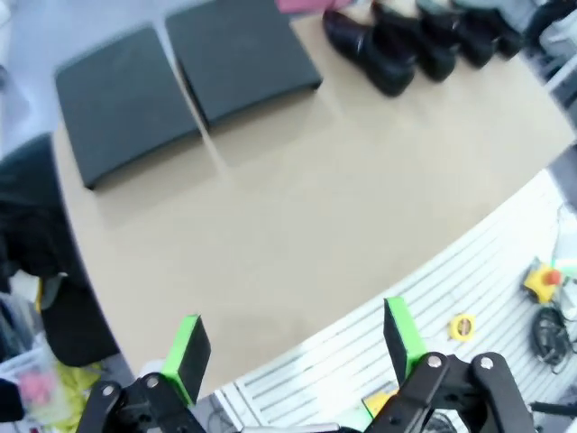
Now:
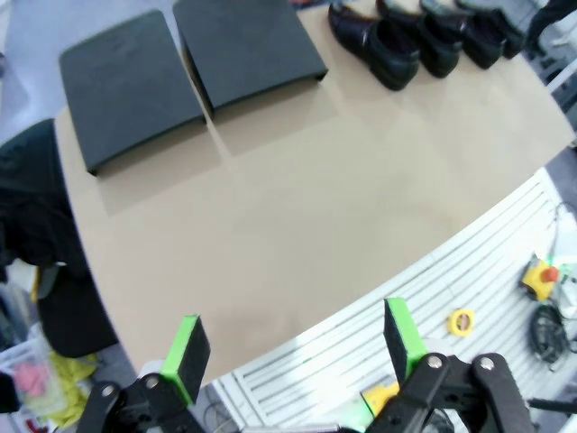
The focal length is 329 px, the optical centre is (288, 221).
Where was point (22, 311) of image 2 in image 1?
[27, 321]
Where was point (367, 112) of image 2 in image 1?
[363, 119]
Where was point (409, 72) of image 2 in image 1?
[406, 77]
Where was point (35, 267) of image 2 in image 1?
[38, 278]
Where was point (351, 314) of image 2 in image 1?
[351, 322]
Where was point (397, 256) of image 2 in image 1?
[395, 265]
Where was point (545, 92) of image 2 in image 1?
[545, 90]
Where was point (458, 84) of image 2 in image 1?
[456, 86]
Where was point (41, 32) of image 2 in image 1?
[39, 42]
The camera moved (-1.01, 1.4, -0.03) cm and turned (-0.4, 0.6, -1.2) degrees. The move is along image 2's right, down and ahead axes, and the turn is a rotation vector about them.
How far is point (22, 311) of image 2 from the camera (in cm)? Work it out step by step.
In image 1: (27, 321)
Lens distortion: too large to triangulate
Depth by eye ≈ 114.9 cm
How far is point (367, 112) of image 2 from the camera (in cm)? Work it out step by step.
In image 1: (363, 119)
Lens distortion: too large to triangulate
Depth by eye ≈ 59.4 cm
